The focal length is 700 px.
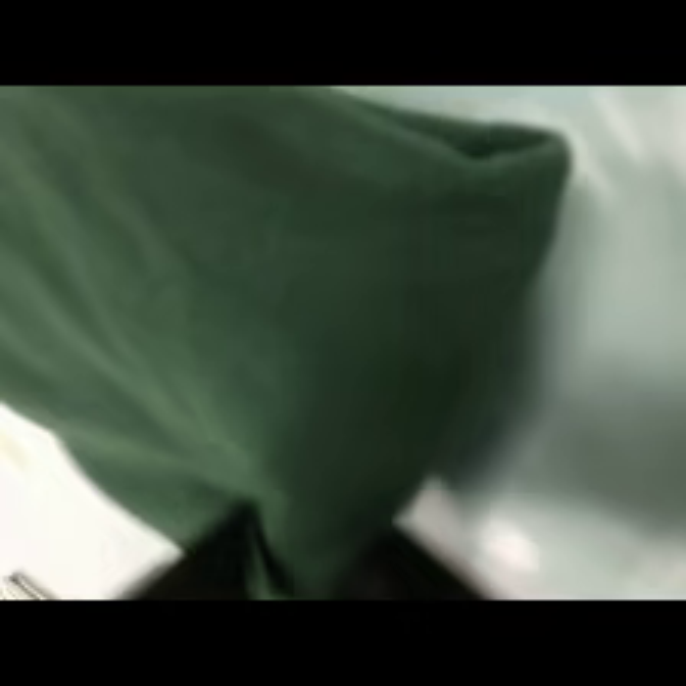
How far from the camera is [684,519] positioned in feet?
0.412

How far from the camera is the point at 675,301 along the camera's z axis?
0.347ft
